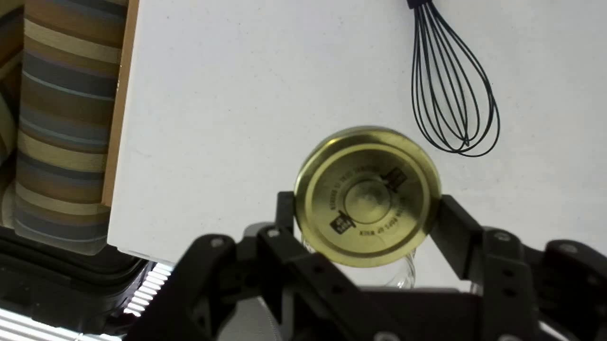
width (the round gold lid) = 0.064 m
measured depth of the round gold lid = 0.157 m
